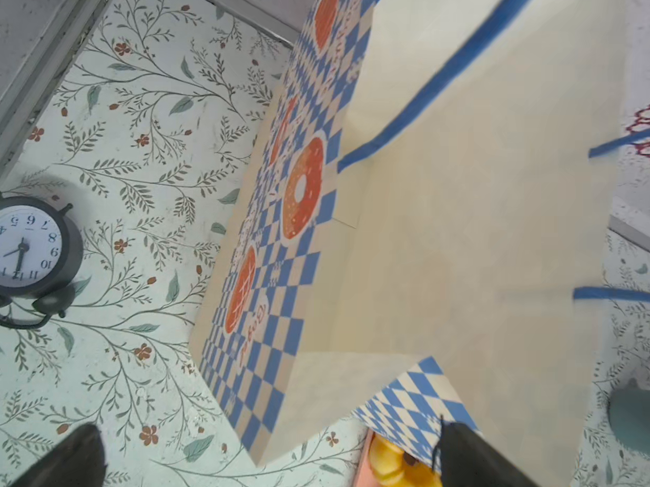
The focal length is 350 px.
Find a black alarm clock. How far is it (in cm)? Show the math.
Position in the image: (23, 239)
Endpoints: (8, 327), (31, 197)
Size in the image = sqrt((31 - 8)**2 + (327 - 197)**2) = 132 px
Physical size ~ 12.0 cm
Distance = focal length * physical size / size in the image = 350 * 12.0 / 132 = 31.8 cm
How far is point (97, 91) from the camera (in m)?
0.391
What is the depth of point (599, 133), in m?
0.186
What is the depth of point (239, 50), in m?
0.438
